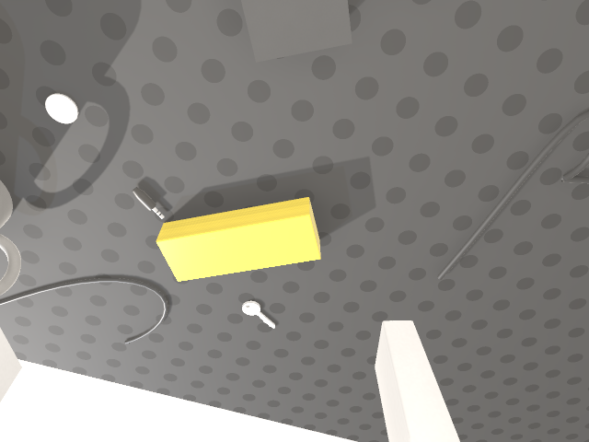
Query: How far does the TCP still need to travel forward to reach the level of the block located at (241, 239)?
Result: Around 226 mm to go.
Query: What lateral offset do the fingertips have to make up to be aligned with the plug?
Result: For the plug: 102 mm to the left.
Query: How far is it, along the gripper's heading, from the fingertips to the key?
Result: It's 258 mm.
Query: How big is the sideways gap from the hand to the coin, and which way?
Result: 152 mm to the left, more or less.
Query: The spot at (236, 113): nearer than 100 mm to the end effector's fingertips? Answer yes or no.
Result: no
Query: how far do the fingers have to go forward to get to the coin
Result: 248 mm or so.
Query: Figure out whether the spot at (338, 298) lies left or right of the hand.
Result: I'd say right.
